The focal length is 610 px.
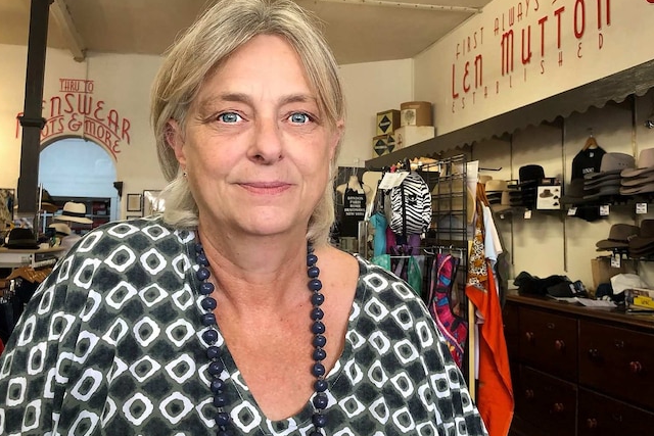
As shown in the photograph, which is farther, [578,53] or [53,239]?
[53,239]

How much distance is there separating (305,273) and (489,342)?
7.66 feet

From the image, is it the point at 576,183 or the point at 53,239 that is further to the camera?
the point at 53,239

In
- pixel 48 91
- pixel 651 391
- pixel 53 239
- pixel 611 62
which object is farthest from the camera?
pixel 48 91

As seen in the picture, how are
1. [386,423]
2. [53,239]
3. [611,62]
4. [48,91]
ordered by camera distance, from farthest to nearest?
[48,91] > [53,239] > [611,62] > [386,423]

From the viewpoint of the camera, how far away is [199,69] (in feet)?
3.45

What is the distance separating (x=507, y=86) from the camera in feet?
18.6

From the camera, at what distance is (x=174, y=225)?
114 centimetres

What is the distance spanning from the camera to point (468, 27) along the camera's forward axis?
21.4 feet

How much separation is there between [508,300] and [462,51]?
329 centimetres

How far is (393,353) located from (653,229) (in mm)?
3101

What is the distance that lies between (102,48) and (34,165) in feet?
11.6

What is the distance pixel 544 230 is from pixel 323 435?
4.49 metres

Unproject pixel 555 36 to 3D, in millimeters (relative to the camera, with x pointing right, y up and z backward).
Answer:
(1871, 1490, -4898)

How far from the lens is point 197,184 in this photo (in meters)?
1.06

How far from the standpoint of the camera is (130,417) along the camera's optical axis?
0.96 m

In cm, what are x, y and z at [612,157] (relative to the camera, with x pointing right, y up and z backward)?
(188, 40, -395)

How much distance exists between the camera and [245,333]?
43.2 inches

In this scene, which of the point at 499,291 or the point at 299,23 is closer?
the point at 299,23

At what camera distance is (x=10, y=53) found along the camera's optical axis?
8.22 m

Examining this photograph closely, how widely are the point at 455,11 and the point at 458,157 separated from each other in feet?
10.4

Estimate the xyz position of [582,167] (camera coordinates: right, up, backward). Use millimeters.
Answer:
(1855, 363, -4352)

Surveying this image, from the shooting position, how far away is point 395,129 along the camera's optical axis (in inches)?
305
